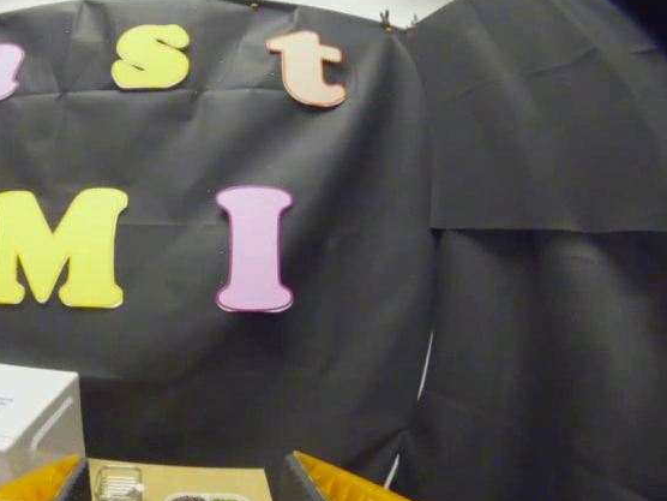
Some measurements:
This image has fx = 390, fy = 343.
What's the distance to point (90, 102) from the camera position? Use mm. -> 742 mm
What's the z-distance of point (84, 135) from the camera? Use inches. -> 29.2 in
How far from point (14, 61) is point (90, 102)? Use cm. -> 30.0 cm
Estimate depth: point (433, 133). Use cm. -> 97.3 cm
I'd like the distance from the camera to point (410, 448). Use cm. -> 91.1 cm
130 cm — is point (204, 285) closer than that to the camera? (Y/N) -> Y
